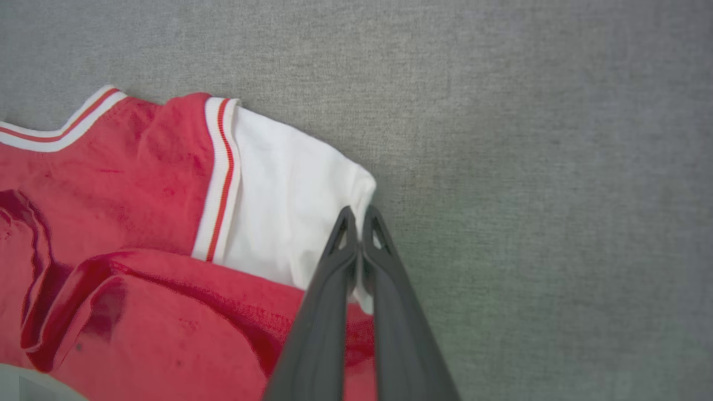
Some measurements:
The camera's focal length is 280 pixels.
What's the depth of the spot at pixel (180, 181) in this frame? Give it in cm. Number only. 14.5
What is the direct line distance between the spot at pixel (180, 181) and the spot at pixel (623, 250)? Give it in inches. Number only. 8.5
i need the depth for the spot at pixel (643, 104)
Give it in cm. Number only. 11.0
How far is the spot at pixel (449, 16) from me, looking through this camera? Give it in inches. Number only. 4.9
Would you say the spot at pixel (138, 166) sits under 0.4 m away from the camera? yes
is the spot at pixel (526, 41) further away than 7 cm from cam yes
